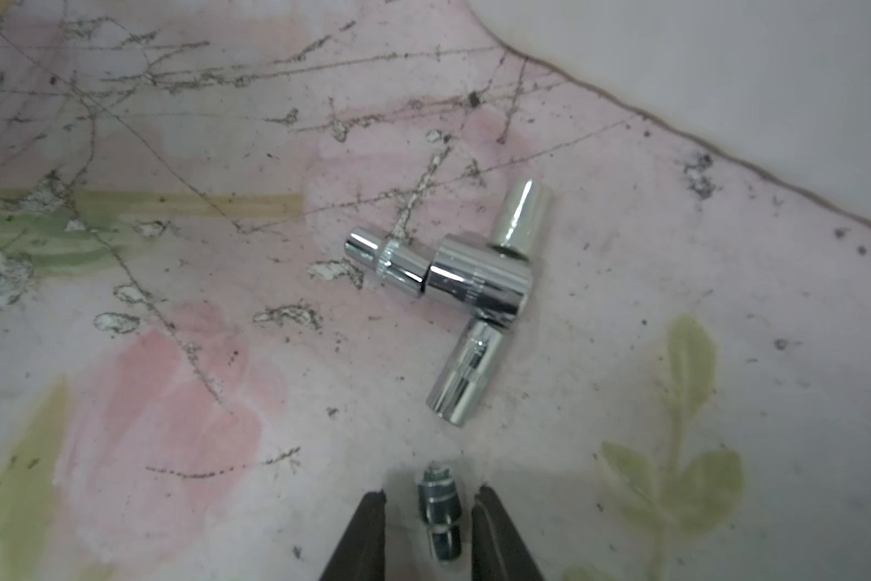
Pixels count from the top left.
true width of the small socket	0.4 inches
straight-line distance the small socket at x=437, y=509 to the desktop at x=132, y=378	4.0 inches
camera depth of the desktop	4.5 inches
